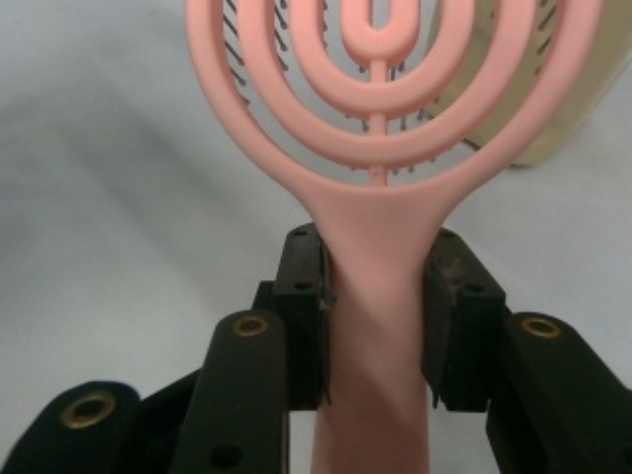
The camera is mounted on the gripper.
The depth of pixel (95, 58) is 278 mm.
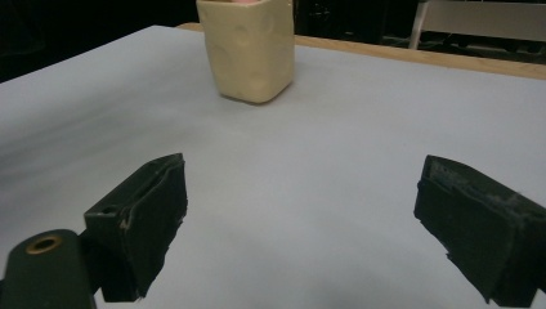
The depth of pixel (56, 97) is 395 mm.
